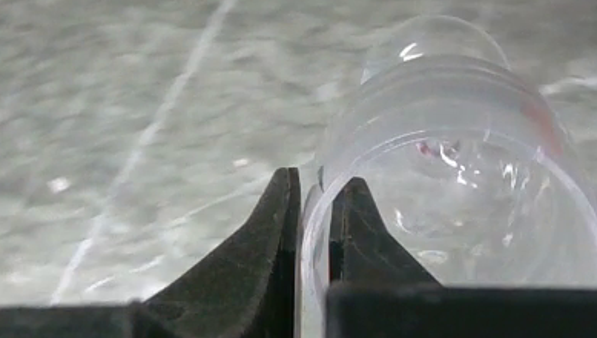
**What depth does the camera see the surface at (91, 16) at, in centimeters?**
35.2 cm from the camera.

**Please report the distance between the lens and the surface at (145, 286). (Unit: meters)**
It's about 0.369 m away.

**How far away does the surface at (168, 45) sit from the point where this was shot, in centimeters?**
35.0 cm.

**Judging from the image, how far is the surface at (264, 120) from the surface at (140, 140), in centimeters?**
~6.7 cm

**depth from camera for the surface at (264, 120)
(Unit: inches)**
About 13.8 in from the camera.

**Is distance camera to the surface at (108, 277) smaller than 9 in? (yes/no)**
No.

